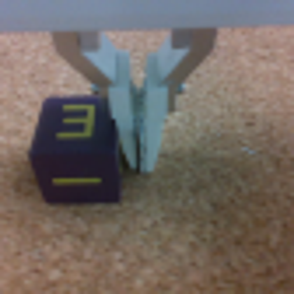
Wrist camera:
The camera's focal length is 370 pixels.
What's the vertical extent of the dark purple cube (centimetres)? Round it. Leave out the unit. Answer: 3
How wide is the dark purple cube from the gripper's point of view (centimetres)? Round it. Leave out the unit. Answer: 4
